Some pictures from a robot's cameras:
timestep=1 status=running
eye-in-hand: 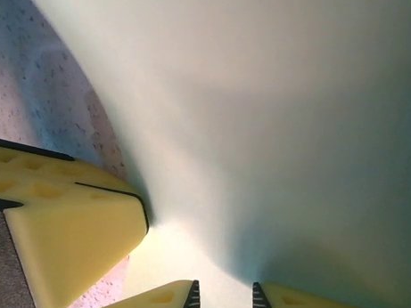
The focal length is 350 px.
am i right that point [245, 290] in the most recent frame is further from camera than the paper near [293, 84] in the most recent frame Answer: Yes.
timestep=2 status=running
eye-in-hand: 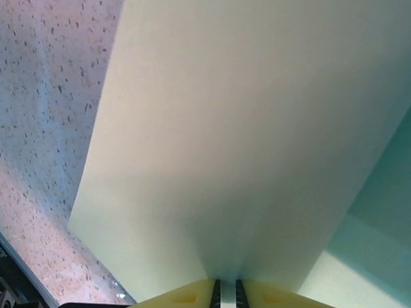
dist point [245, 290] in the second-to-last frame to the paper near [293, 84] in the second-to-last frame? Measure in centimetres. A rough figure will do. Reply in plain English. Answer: Measured point to point, point [245, 290] in the second-to-last frame and the paper near [293, 84] in the second-to-last frame are 6 cm apart.
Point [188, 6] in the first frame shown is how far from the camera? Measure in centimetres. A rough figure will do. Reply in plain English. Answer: The image puts point [188, 6] in the first frame shown at a depth of 7 cm.
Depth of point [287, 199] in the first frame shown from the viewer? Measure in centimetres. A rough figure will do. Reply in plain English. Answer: Point [287, 199] in the first frame shown has a depth from the camera of 7 cm.
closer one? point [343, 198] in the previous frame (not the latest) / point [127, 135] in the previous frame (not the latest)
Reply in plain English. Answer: For point [343, 198] in the previous frame (not the latest) versus point [127, 135] in the previous frame (not the latest), closer to the camera is point [343, 198] in the previous frame (not the latest).
